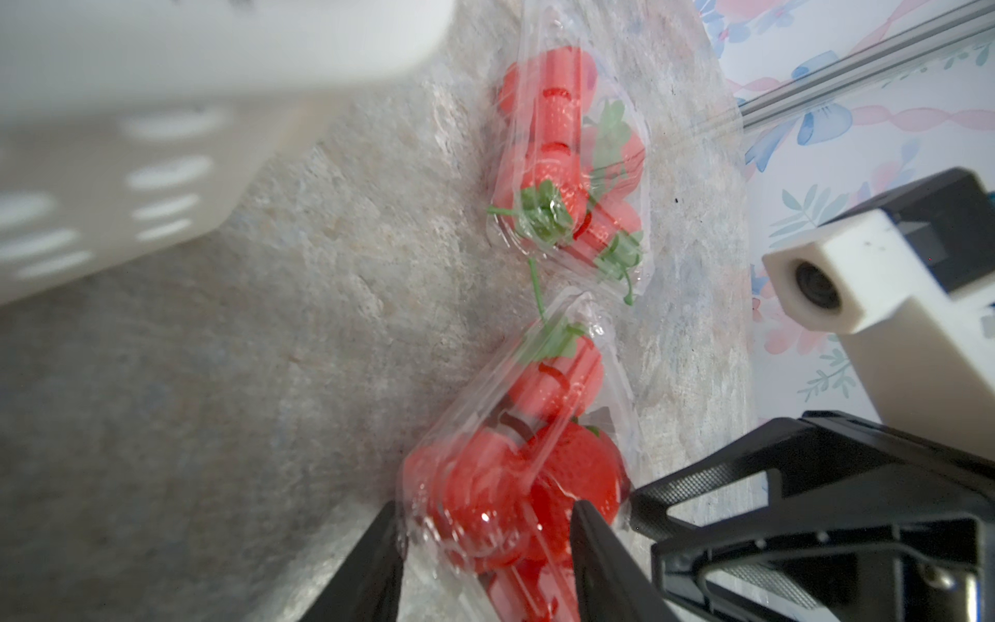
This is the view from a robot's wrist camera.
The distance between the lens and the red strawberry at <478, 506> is 9.9 cm.
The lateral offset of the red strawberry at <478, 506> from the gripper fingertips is 0.3 cm to the left.
